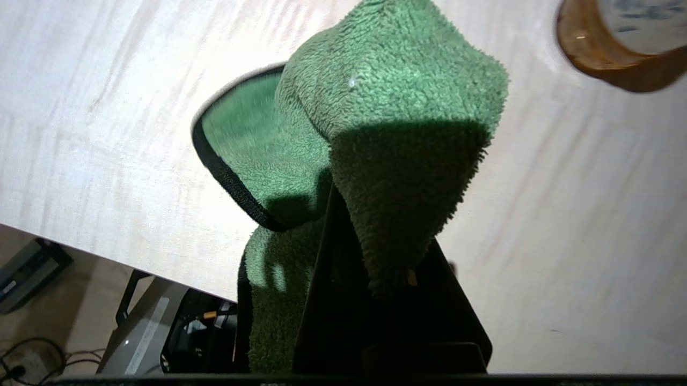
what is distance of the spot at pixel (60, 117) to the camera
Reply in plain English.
Around 23.2 centimeters.
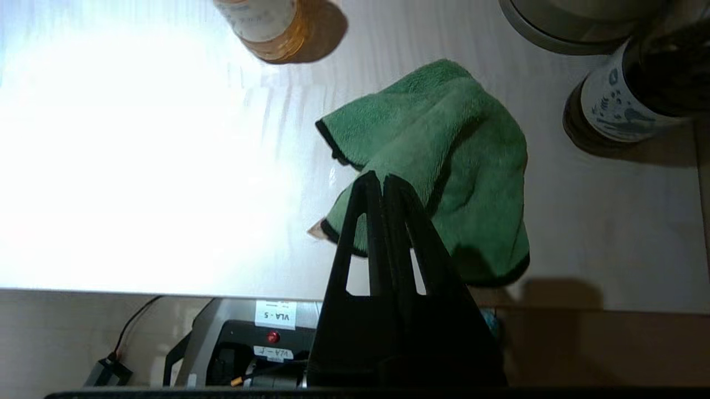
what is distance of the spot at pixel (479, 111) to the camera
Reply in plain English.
Around 26.1 centimeters.
